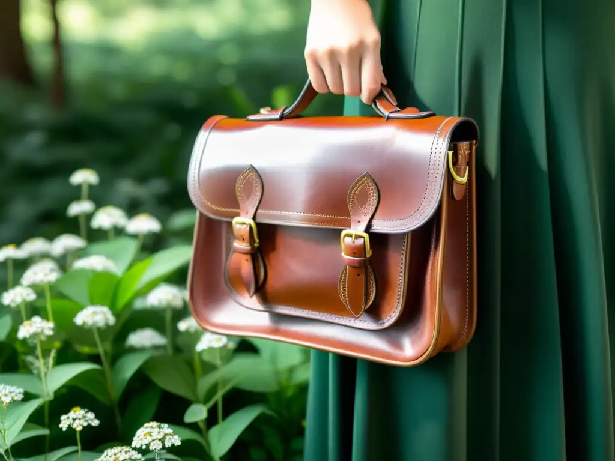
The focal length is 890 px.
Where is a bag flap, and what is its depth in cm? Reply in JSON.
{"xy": [326, 167], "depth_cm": 93.0}
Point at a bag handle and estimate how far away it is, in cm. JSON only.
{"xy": [309, 95], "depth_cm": 97.6}
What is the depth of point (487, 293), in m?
0.921
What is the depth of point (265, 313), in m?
1.017
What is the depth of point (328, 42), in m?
0.891
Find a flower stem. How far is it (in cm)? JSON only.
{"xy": [107, 375], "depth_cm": 120.1}
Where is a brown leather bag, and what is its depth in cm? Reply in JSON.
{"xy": [337, 229], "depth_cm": 94.0}
